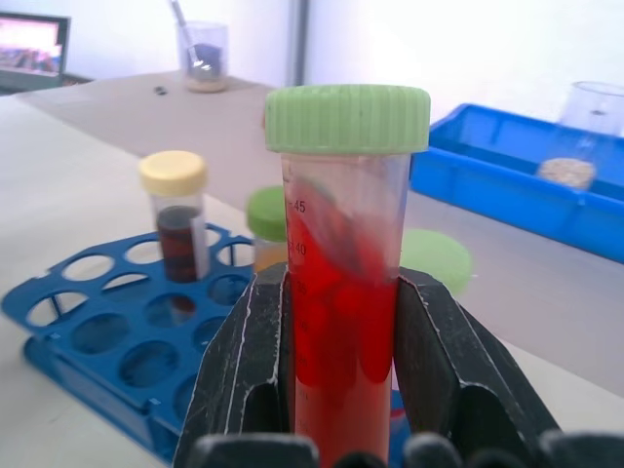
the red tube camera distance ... 78 millimeters.
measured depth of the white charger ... Not in this picture.
